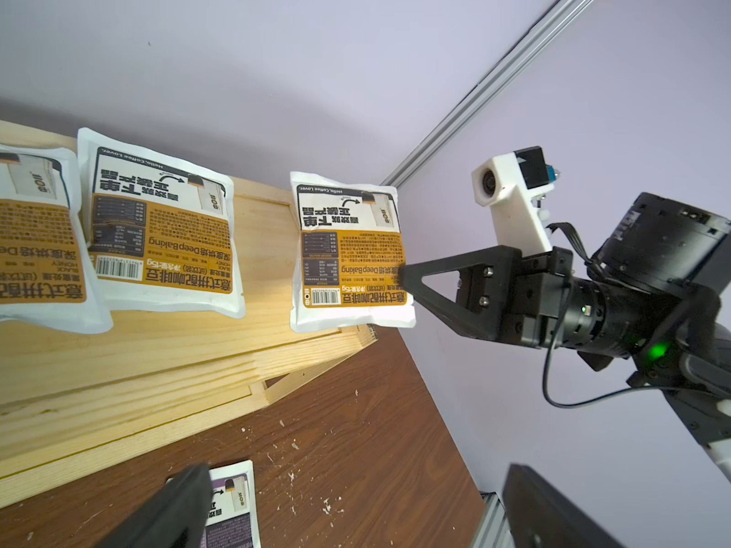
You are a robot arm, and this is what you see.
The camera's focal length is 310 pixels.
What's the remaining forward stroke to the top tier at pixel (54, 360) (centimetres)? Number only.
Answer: 5.8
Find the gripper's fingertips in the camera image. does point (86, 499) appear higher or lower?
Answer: lower
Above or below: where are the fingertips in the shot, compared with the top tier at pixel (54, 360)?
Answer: below
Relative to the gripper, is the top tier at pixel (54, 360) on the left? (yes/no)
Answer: yes
